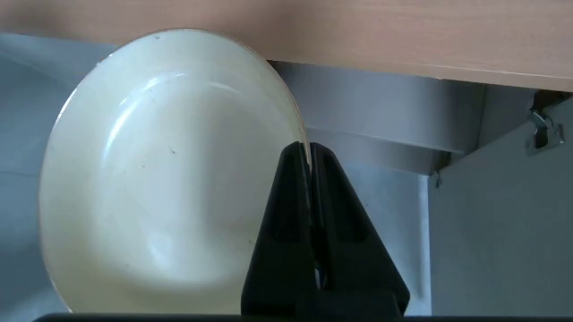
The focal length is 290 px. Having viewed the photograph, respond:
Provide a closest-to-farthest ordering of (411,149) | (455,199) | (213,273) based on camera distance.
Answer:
(213,273) → (455,199) → (411,149)

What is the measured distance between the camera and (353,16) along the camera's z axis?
0.241m

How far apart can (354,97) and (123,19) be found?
1.421 ft

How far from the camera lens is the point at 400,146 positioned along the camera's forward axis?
81.6 centimetres

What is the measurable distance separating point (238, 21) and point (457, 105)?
0.458 metres

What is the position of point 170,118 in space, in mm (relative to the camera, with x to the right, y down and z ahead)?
(-67, -25, 171)

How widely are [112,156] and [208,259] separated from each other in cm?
8.5

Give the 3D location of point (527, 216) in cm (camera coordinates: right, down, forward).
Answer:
(25.9, 6.0, 31.1)

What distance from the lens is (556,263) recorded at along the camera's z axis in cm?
26.2

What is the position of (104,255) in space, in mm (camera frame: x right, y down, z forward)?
(-101, 53, 162)

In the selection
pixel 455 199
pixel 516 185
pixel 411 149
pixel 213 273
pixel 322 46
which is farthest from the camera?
pixel 411 149

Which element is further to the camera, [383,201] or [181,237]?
[383,201]

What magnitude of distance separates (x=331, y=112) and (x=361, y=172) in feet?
1.305

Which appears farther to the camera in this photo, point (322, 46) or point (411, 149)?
point (411, 149)

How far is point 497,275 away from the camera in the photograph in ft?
1.220

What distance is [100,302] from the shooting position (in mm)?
149

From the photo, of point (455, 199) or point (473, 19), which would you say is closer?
point (473, 19)

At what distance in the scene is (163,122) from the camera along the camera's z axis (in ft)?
0.563

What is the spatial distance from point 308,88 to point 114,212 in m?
0.521

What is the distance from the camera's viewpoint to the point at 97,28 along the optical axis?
0.310m

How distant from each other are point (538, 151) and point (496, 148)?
10.9 cm

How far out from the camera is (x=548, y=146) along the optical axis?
28.1cm

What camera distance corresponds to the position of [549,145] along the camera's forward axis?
280 mm
